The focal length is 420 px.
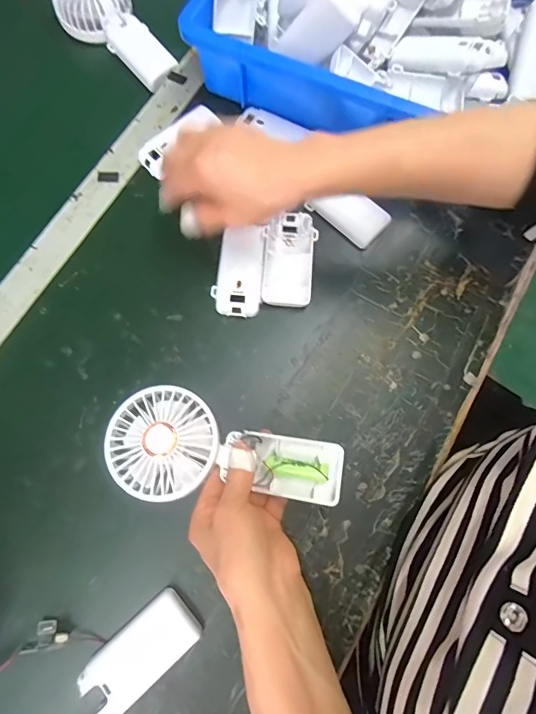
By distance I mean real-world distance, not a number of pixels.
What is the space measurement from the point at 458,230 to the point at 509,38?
0.21 m

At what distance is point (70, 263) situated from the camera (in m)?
0.40

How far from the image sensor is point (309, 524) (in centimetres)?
35.2

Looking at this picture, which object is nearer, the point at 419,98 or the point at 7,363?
the point at 7,363

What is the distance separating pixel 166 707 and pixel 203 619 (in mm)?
65

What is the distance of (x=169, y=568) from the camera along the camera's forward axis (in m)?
0.34

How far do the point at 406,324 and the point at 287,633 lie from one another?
26.7 cm

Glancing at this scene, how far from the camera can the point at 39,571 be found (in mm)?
342

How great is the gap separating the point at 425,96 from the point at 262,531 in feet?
1.42

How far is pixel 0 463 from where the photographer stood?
0.36m

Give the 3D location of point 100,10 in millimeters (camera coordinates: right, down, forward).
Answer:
(-195, -403, 470)

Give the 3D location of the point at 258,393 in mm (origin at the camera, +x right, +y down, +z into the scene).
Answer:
(-8, 32, 370)

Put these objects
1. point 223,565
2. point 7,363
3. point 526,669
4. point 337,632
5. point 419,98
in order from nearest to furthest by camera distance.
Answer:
point 526,669, point 223,565, point 337,632, point 7,363, point 419,98

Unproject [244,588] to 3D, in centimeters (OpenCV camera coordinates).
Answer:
(-1.5, 14.4, 26.3)

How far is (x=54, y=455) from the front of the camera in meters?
0.36

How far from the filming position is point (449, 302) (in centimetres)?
40.2

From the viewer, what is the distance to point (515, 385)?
1232 mm

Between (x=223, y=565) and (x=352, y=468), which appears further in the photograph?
(x=352, y=468)

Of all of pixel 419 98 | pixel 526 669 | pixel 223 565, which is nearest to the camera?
pixel 526 669

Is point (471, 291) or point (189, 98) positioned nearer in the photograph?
point (471, 291)

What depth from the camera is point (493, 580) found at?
22.4 centimetres

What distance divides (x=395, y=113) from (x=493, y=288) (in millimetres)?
184
